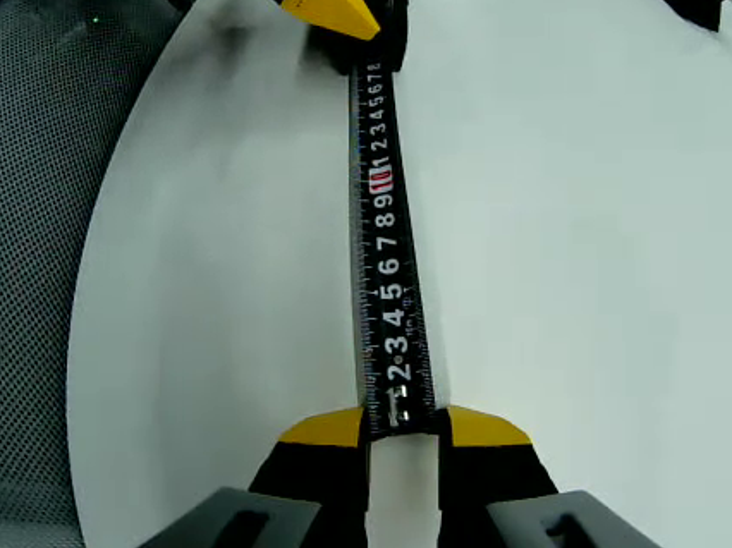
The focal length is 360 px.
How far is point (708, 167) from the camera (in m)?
0.172
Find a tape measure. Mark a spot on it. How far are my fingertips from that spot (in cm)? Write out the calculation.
Where the fingertips would meet: at (417, 394), depth ≈ 12.5 cm
Tape measure: at (399, 402), depth ≈ 10.7 cm
Ahead = object depth - fingertip depth = 10.7 - 12.5 = -1.8 cm
Right of the fingertips ≈ -0.6 cm
Down from the fingertips ≈ -0.6 cm
Total distance = √(ahead² + right² + down²) = √((-1.8)² + (-0.6)² + (-0.6)²) = 2.0 cm
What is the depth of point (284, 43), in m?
0.219
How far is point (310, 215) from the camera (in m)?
0.160
